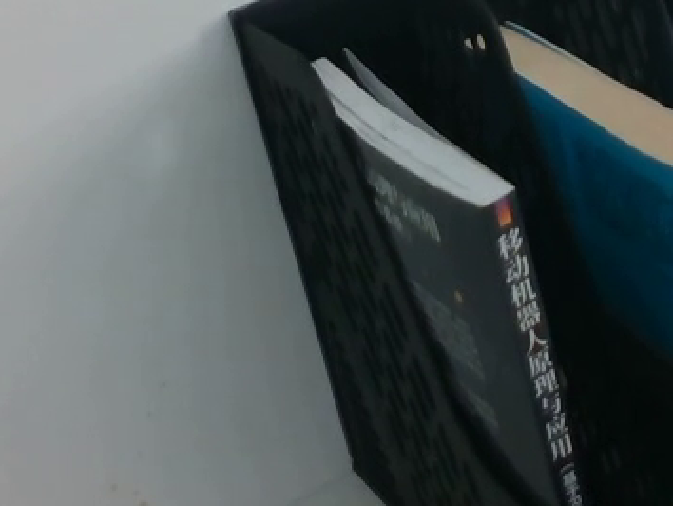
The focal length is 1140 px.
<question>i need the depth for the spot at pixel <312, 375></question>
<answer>Estimated at 634 millimeters.</answer>
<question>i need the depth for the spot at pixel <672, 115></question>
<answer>Estimated at 442 millimeters.</answer>
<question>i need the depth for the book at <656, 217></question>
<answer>Estimated at 443 millimeters.</answer>
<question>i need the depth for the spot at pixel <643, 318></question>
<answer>Estimated at 494 millimeters.</answer>
